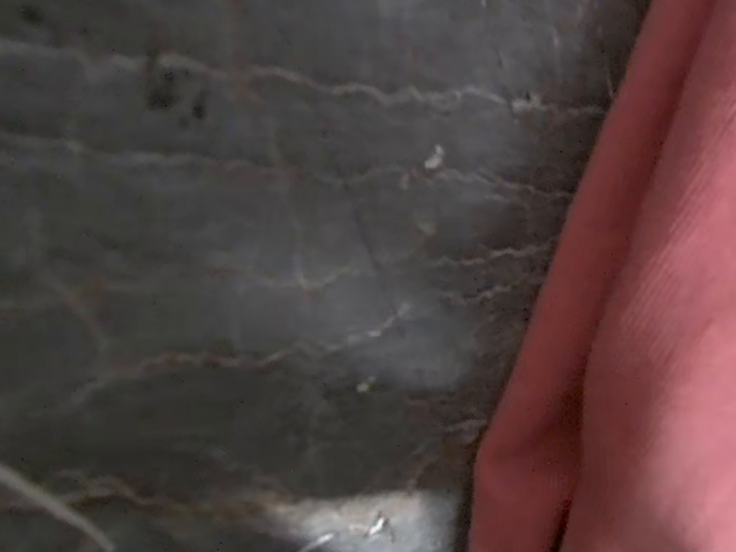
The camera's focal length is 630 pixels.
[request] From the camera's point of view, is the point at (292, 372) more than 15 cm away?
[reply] no
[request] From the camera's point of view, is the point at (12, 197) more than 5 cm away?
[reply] yes
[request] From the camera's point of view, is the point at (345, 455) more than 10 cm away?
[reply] no
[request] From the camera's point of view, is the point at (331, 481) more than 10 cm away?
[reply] no
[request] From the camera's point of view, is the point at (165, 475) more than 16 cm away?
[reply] no
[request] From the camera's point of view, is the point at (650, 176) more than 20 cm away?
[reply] no
